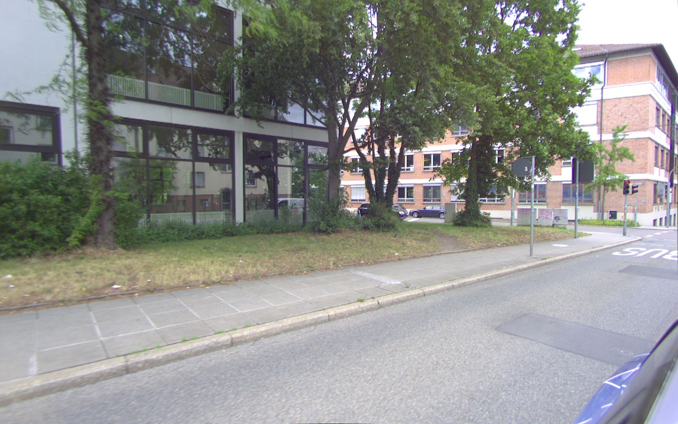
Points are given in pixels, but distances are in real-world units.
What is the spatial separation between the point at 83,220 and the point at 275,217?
23.4 feet

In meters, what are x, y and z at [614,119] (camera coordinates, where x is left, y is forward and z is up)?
(-26.18, 32.80, 7.91)

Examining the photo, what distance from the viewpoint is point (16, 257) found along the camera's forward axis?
625 centimetres

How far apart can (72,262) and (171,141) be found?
9.38m

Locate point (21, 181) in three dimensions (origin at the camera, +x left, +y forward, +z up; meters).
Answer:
(5.55, 6.23, 0.44)

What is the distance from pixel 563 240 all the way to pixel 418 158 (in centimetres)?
2728

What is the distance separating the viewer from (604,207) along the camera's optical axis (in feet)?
109

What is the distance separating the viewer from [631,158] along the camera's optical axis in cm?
3230

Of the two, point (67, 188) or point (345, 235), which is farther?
point (345, 235)

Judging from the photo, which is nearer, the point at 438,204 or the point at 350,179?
the point at 438,204

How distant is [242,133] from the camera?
12641 mm

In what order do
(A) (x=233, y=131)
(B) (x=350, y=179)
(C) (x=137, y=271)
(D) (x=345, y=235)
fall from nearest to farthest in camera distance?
(C) (x=137, y=271)
(D) (x=345, y=235)
(A) (x=233, y=131)
(B) (x=350, y=179)

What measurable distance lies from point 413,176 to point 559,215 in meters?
20.8

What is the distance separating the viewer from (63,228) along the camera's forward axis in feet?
22.2

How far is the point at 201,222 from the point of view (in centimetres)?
1220

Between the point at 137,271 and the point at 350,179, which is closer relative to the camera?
the point at 137,271

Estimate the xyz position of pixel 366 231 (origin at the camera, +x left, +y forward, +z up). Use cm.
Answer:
(-116, 1271, -82)

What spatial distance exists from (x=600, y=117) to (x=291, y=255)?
124ft

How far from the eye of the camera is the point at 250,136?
12869mm

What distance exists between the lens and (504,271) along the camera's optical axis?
808 centimetres

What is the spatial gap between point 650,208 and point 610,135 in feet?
23.7

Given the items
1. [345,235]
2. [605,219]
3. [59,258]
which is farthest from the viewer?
[605,219]

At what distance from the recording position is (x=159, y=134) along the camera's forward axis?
12.8 metres
